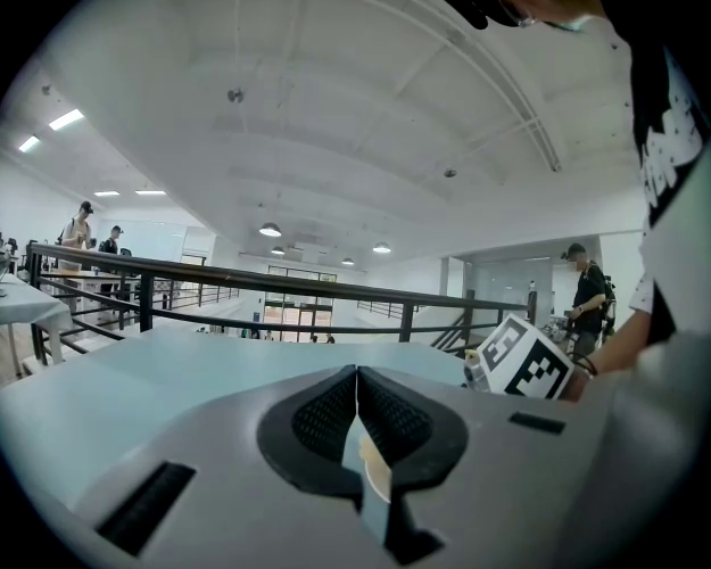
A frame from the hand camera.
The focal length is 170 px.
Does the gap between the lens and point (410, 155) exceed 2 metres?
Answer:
Yes
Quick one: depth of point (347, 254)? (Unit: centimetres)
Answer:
672.1 centimetres
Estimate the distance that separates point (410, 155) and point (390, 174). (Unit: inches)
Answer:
27.4 inches
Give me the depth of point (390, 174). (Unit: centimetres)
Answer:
346.6 centimetres
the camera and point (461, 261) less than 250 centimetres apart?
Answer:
No
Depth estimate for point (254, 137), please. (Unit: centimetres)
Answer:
238.6 centimetres
